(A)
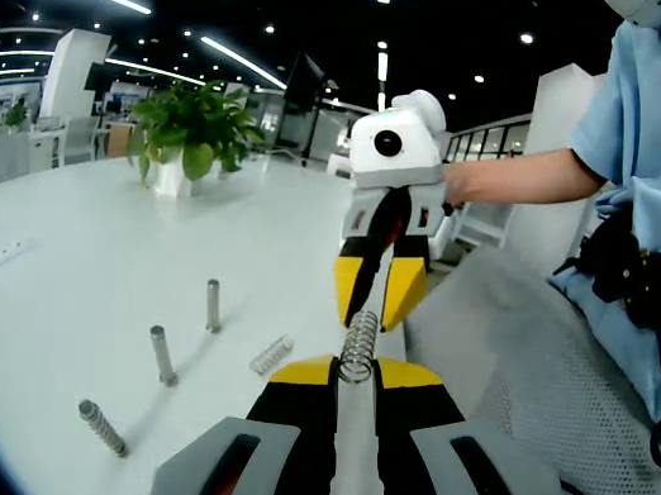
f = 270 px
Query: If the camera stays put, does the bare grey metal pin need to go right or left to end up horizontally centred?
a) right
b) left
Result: a)
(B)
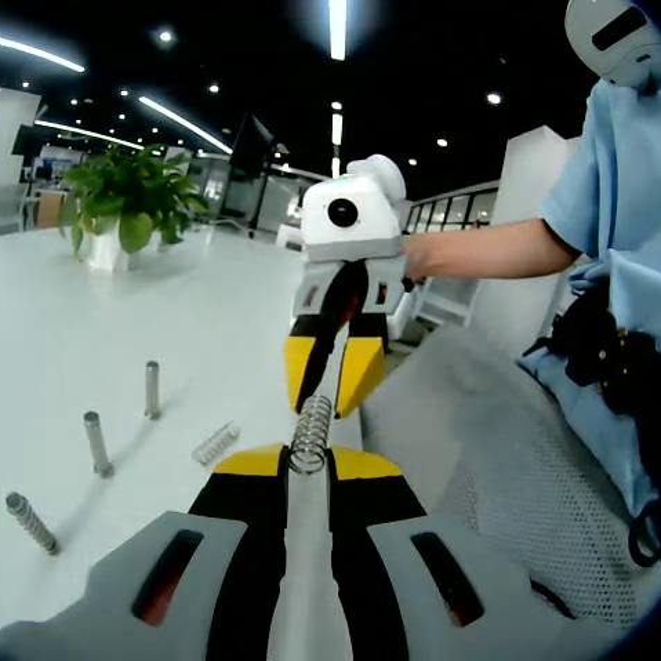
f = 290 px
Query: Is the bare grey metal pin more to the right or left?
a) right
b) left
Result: b)
